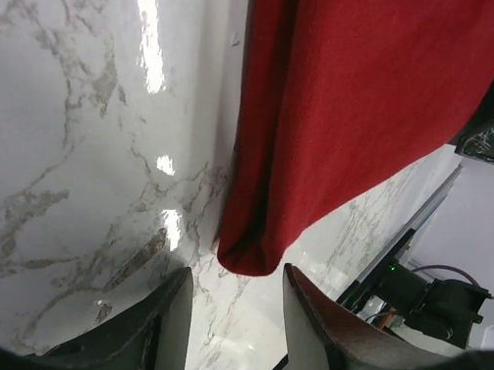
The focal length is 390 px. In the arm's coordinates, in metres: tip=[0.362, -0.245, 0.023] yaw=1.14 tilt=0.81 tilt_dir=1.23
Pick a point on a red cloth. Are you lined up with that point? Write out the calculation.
Red cloth: at (361, 107)
Spot straight below the gripper: (228, 268)
Gap right in the image ≈ 0.069 m
Gap up in the image ≈ 0.044 m
Image right, in the arm's axes = (cos(yaw), sin(yaw)) = (cos(1.14), sin(1.14)) = (0.418, 0.909)
Image up, in the arm's axes = (-sin(yaw), cos(yaw)) = (-0.909, 0.418)
Move = gap right · image right + gap up · image up = 0.069 · (0.418, 0.909) + 0.044 · (-0.909, 0.418) = (-0.011, 0.081) m
Goal = tip + move = (0.362, -0.245) + (-0.011, 0.081) = (0.351, -0.164) m
Distance to move = √((-0.011)² + 0.081²) = 0.082 m
Lined up (within 0.02 m)? 0.082 ≥ 0.02, so no
